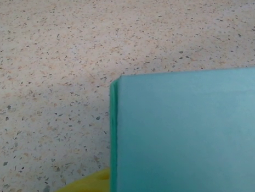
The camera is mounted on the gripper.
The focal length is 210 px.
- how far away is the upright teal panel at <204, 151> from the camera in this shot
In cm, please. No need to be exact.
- 5 cm
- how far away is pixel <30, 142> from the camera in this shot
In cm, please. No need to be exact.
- 16 cm
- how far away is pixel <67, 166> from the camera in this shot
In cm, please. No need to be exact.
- 15 cm
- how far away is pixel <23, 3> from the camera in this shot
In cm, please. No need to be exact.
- 30 cm
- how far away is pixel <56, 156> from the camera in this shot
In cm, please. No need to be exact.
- 15 cm
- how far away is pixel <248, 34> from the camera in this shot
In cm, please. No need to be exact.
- 23 cm
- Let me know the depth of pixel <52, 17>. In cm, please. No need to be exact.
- 27 cm
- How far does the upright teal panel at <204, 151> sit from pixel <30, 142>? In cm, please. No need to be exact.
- 15 cm
